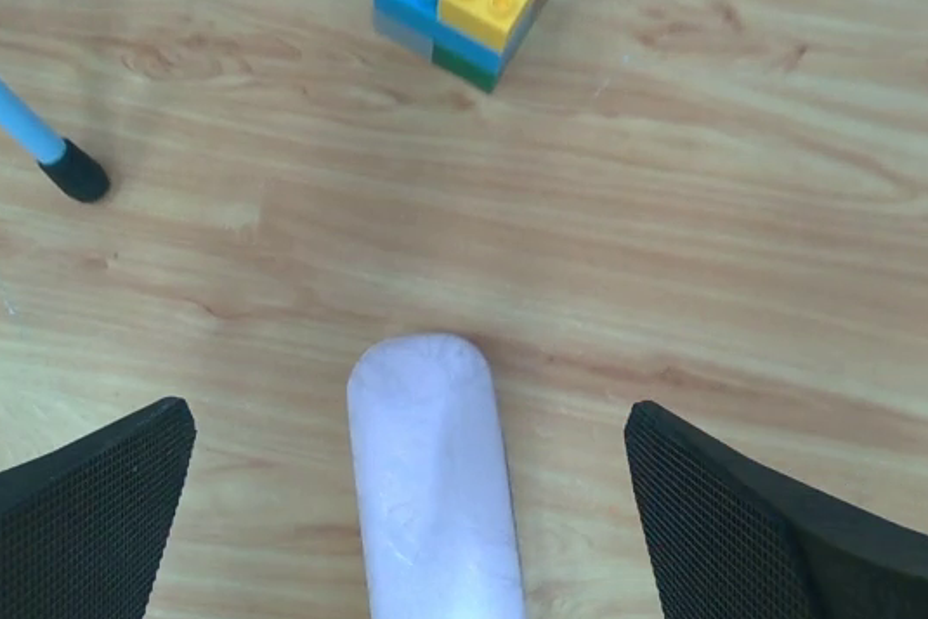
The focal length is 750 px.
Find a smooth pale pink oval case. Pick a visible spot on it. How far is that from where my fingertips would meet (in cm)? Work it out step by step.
Where the fingertips would meet: pixel (405, 413), depth ≈ 14.9 cm
Smooth pale pink oval case: pixel (444, 579), depth ≈ 28.3 cm
Forward = object depth - fingertip depth = 28.3 - 14.9 = 13.4 cm
Right of the fingertips ≈ 0.9 cm
Down from the fingertips ≈ 8.1 cm
Distance = √(forward² + right² + down²) = √(13.4² + 0.9² + 8.1²) = 15.7 cm
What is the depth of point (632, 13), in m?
0.362
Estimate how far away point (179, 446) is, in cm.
14.4
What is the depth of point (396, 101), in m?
0.350
